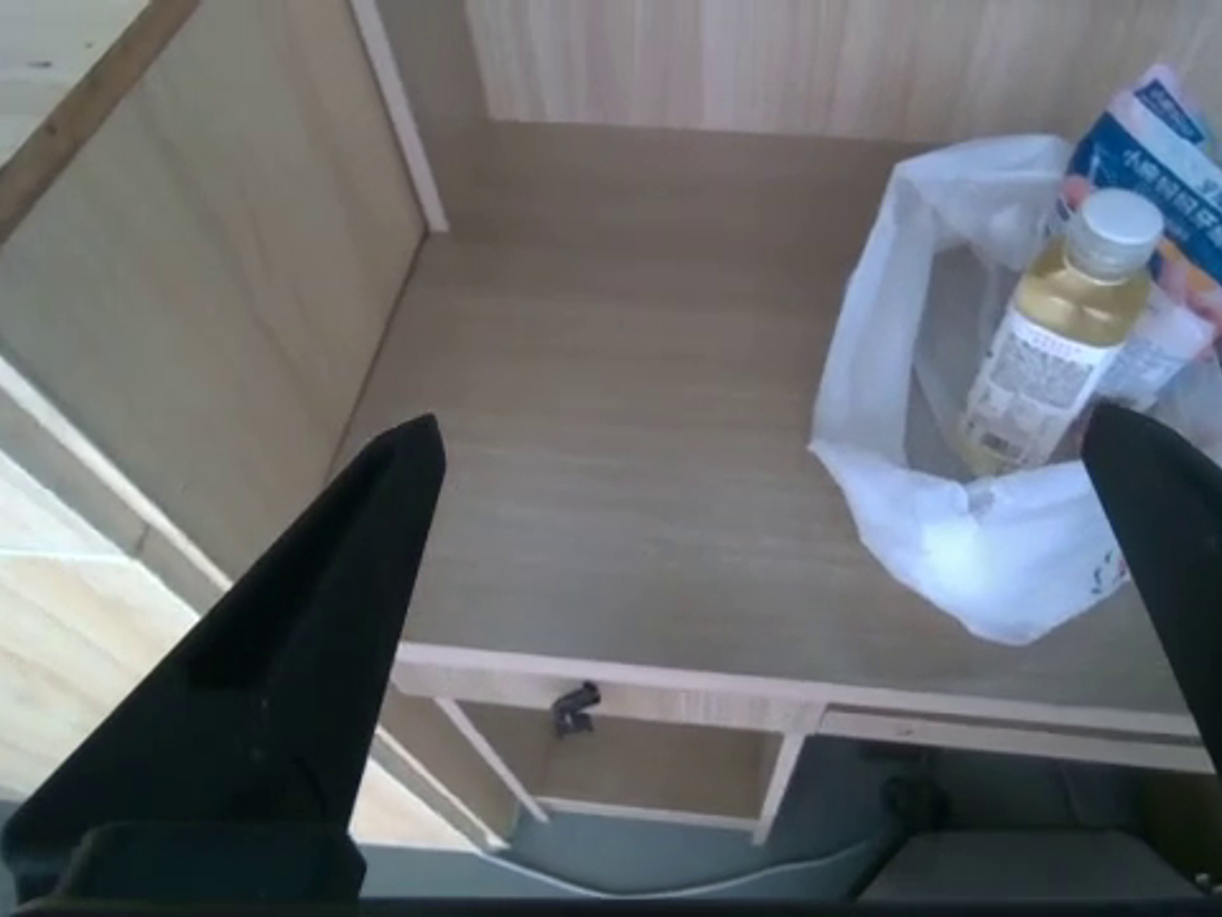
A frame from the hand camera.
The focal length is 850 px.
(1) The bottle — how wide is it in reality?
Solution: 5.9 centimeters
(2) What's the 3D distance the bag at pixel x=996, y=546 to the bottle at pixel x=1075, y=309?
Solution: 12.8 centimeters
